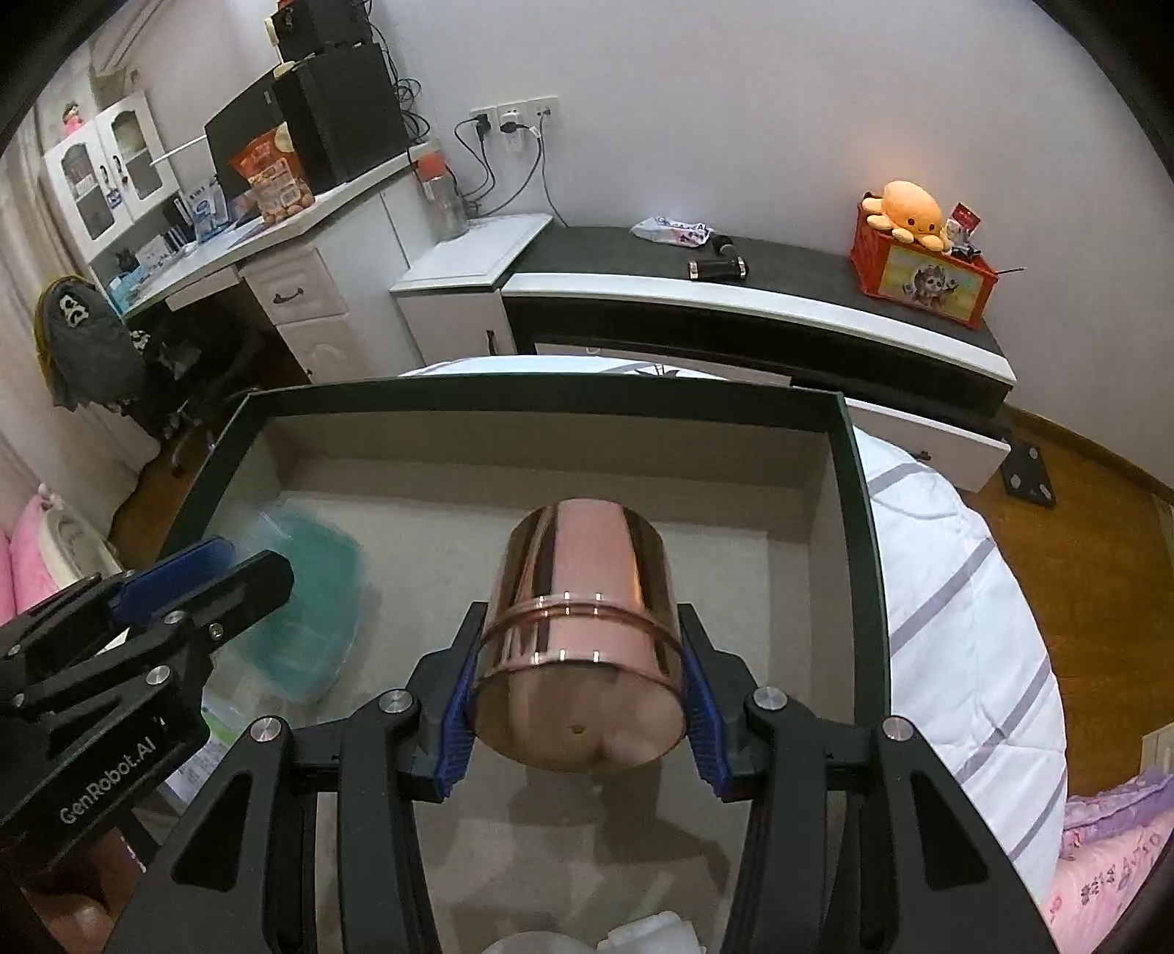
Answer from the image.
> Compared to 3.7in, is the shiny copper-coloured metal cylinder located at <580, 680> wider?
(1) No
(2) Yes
1
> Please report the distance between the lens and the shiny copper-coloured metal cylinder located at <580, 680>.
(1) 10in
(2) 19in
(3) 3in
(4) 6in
3
